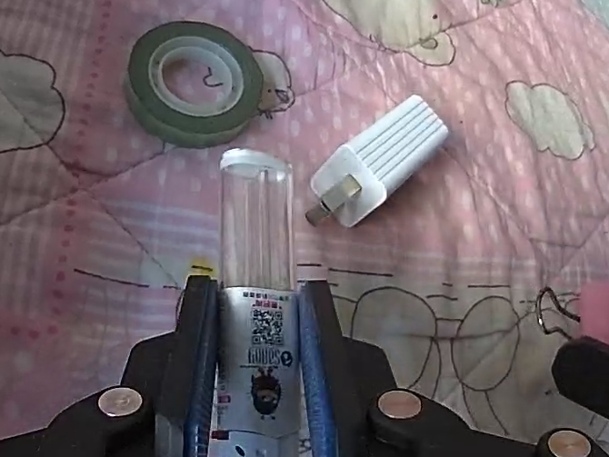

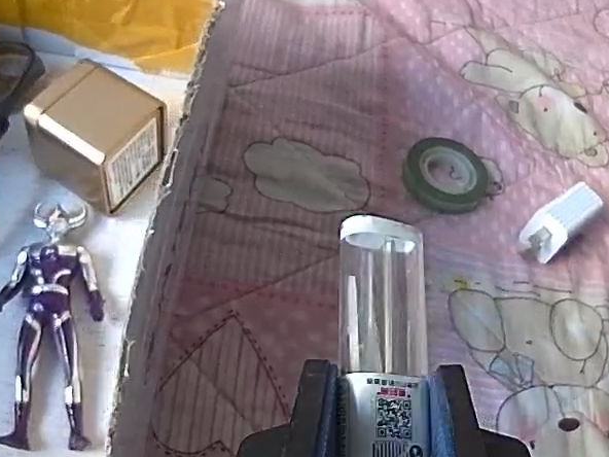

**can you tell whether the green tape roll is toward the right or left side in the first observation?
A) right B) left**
B

